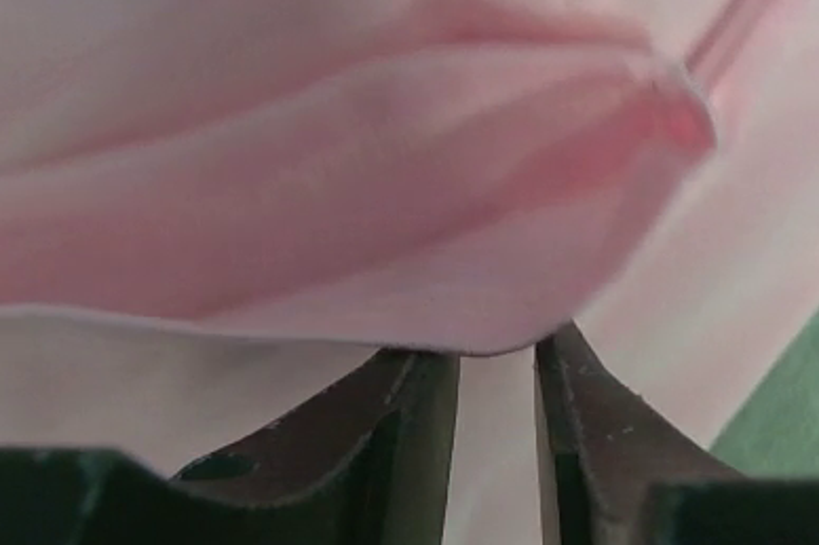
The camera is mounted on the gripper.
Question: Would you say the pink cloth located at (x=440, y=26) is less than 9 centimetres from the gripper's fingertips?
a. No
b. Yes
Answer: b. Yes

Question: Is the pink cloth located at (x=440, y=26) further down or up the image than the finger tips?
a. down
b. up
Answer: b. up

